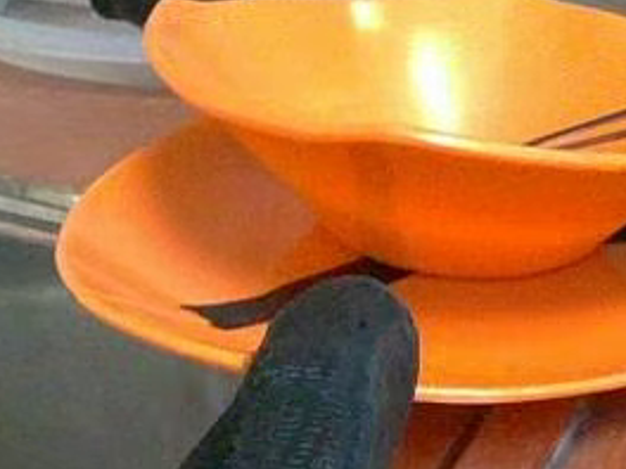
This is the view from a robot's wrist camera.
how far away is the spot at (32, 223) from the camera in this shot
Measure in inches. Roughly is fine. 13
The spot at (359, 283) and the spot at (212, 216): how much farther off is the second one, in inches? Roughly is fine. 8
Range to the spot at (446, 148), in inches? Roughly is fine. 8
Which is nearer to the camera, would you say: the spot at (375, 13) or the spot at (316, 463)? spot at (316, 463)
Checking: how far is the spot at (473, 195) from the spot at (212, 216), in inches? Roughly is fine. 4
